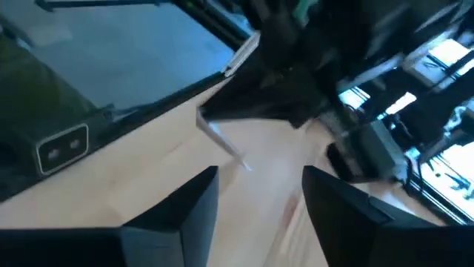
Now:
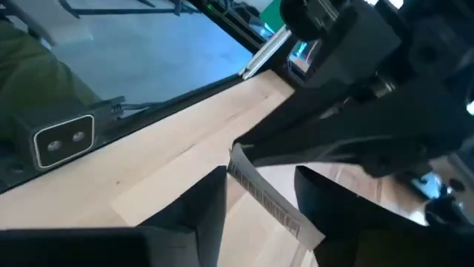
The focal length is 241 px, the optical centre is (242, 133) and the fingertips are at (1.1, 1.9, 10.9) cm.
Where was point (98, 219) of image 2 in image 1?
[97, 217]
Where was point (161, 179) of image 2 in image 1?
[153, 177]
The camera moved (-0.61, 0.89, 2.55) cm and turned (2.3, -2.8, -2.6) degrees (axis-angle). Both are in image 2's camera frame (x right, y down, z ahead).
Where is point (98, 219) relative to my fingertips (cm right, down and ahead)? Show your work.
Same point in image 1: (97, 217)
Lens distortion: small
With the camera's turn undone = (97, 217) rotated by (-2.3, 2.8, 2.6) degrees = (107, 219)
Disparity in x = 107 - 98 = 9 px, too small to triangulate
Estimated depth: about 19.4 cm
Right of the camera: about -11.8 cm
Down from the camera: about 7.0 cm
From the fingertips = (right, down, depth) - fingertips = (-11.8, 7.0, 19.4) - (1.1, 1.9, 10.9) = (-12.9, 5.1, 8.5) cm
Would the fingertips close on that exact spot? no
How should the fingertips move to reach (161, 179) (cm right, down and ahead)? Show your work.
Same point in image 1: (153, 177)
Lens distortion: small
With the camera's turn undone = (153, 177) rotated by (-2.3, 2.8, 2.6) degrees = (163, 182)
Disparity in y = 182 - 179 = 3 px, too small to triangulate
Estimated depth: about 24.2 cm
Right of the camera = (x - centre x) * depth / focal length = (161 - 242) * 24.2 / 241 = -8.1 cm
Down from the camera = (y - centre y) * depth / focal length = (179 - 133) * 24.2 / 241 = 4.6 cm
From the fingertips = (right, down, depth) - fingertips = (-8.1, 4.6, 24.2) - (1.1, 1.9, 10.9) = (-9.2, 2.7, 13.3) cm
Would the fingertips close on that exact spot? no
